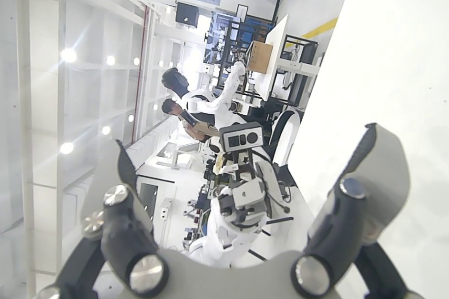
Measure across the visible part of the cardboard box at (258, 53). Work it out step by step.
Actual size ≈ 21.7 cm
Edges: (254, 71), (261, 42)
Size in pixels = √((261 − 254)² + (71 − 42)²) = 30 px
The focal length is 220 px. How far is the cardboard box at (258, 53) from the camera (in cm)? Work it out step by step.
Distance from the camera = focal length × actual size ÷ size in pixels = 220 × 21.7 ÷ 30 = 159.1 cm
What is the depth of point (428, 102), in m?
0.257
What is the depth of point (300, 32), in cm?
302.3
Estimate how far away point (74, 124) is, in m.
3.840
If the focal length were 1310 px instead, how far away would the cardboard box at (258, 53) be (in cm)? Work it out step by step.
Distance from the camera = focal length × actual size ÷ size in pixels = 1310 × 21.7 ÷ 30 = 947.6 cm
